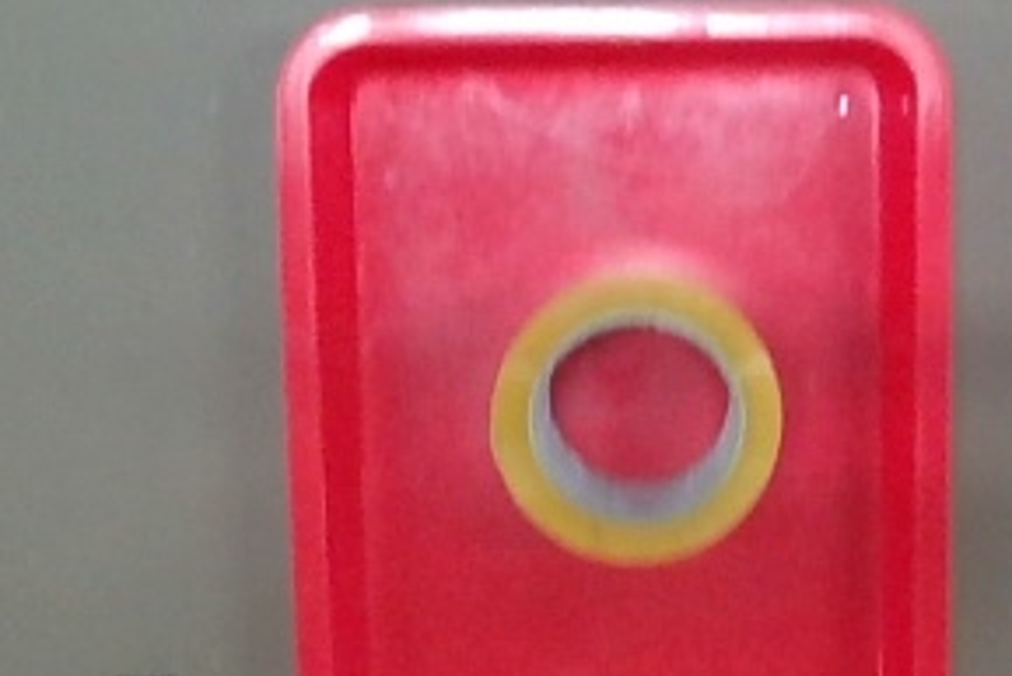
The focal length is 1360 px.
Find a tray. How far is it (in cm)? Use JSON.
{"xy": [393, 611], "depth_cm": 57.4}
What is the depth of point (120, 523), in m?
0.571
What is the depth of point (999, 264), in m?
0.566
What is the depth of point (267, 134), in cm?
56.1
